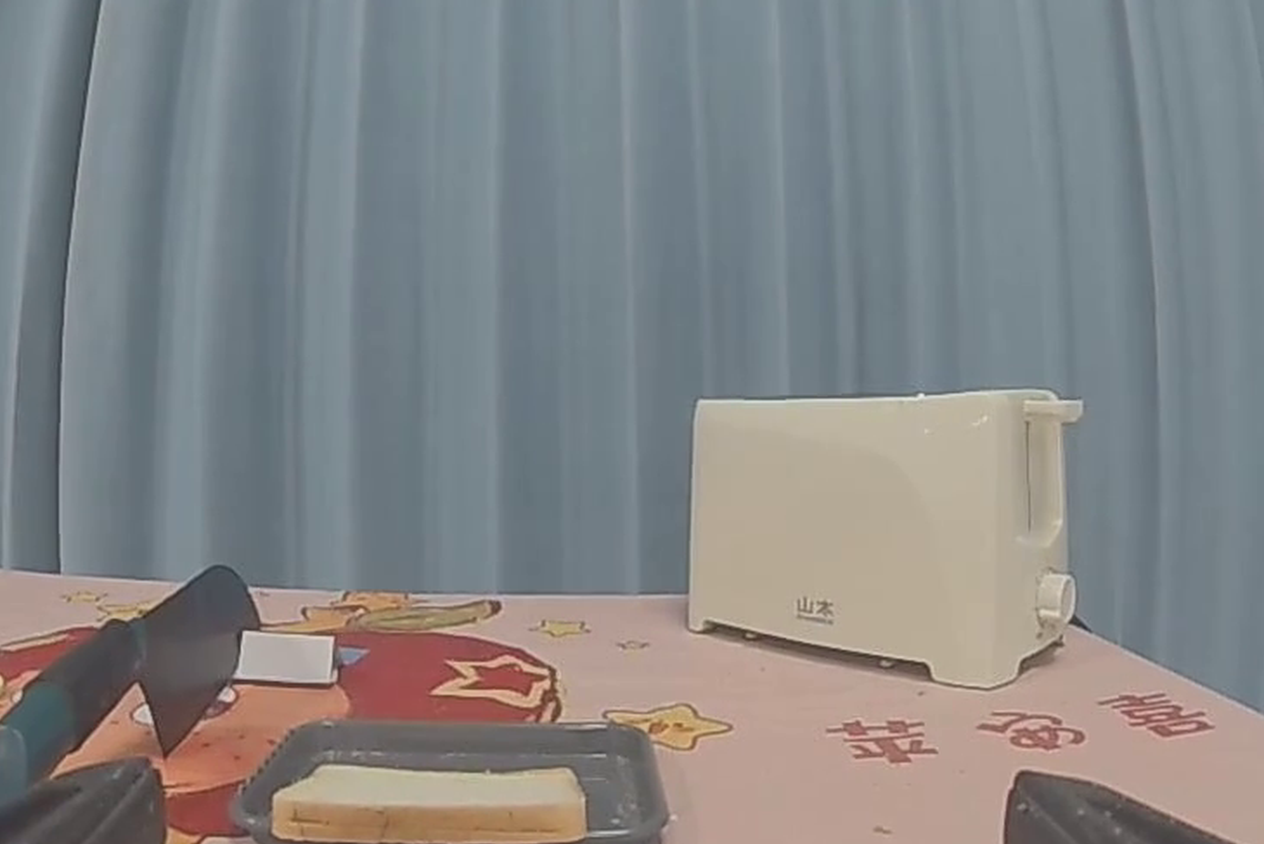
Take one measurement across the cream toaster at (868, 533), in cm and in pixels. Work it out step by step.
True size ≈ 23.1 cm
Edges: (690, 527), (1066, 541)
Size in pixels = √((1066 − 690)² + (541 − 527)²) = 376 px
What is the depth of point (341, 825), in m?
0.25
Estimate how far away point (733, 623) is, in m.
0.56
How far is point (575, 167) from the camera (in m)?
1.22
